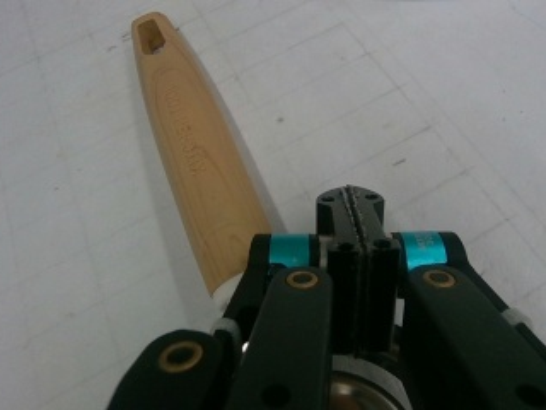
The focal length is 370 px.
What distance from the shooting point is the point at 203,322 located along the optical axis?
11.0 centimetres

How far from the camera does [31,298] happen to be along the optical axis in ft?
0.409

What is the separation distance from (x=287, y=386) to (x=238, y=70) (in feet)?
0.416

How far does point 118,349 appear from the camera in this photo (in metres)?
0.112

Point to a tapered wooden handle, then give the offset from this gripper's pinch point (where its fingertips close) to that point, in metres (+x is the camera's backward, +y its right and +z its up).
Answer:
[190,146], offset (-0.003, -0.044, 0.024)

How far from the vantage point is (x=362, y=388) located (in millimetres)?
78

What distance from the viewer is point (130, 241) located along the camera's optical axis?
0.126m

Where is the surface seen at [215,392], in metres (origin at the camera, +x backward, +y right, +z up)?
(-0.049, -0.007, -0.024)

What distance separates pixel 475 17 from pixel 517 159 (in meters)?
0.063

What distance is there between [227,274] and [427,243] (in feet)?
0.149

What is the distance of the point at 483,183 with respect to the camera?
0.359ft

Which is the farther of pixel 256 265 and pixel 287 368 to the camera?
pixel 256 265

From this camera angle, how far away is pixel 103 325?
11.6 centimetres

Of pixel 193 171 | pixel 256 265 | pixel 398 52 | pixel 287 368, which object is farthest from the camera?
pixel 398 52

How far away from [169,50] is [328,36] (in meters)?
0.060

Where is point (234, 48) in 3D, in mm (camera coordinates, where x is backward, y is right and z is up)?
(-152, -15, 63)

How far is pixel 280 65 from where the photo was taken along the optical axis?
5.65 inches

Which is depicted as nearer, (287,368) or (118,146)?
(287,368)
